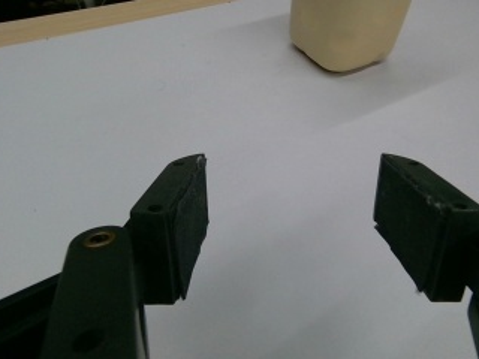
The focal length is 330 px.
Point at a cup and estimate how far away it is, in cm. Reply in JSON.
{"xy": [349, 30], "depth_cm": 25.9}
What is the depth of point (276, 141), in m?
0.234
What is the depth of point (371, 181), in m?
0.216
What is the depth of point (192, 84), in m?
0.271
